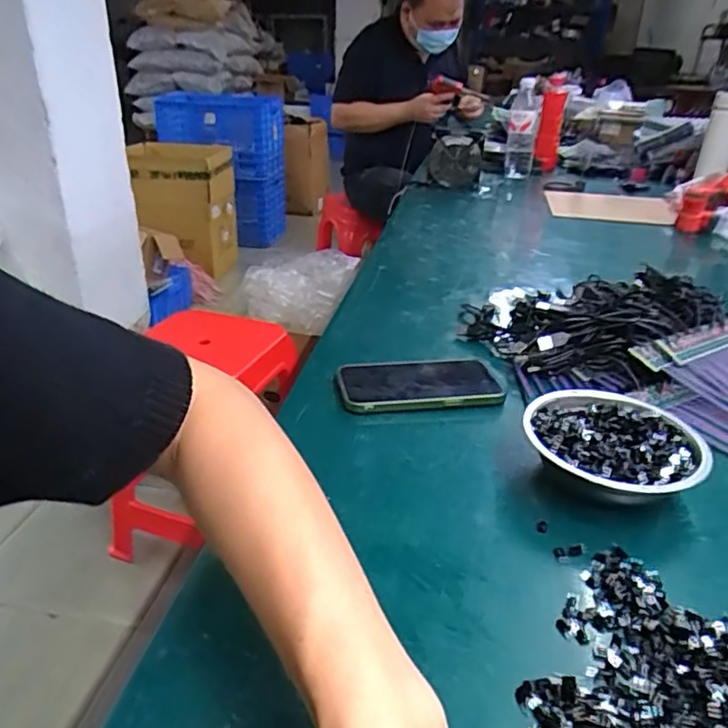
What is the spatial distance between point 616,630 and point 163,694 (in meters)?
0.243

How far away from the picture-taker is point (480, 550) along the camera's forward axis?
1.301 feet

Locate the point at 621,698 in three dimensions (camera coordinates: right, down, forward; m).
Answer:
(0.127, 0.165, 0.301)

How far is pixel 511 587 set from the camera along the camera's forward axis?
37.0 cm

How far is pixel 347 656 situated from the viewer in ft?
0.766

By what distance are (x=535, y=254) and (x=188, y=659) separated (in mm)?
897

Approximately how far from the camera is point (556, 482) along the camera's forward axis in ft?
1.464

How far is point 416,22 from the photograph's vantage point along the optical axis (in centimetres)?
252.8

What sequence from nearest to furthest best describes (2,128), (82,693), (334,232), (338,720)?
1. (338,720)
2. (82,693)
3. (2,128)
4. (334,232)

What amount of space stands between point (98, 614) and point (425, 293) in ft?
3.166

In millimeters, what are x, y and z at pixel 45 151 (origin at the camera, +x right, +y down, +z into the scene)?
(-942, -627, 1801)

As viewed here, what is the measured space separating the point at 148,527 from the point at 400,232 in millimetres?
801

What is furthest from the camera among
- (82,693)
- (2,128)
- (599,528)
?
(2,128)

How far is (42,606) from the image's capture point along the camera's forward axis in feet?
4.137

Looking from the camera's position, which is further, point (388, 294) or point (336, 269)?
point (336, 269)

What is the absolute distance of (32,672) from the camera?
3.750ft

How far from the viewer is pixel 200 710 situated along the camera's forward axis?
290 millimetres

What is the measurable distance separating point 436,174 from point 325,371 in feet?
3.437

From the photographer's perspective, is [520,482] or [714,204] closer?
[520,482]

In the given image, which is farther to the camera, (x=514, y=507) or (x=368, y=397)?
(x=368, y=397)

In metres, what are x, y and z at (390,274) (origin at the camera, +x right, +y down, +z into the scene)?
(0.040, -0.135, 0.924)

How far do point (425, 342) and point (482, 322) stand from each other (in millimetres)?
78

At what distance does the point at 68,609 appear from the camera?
125.7 cm
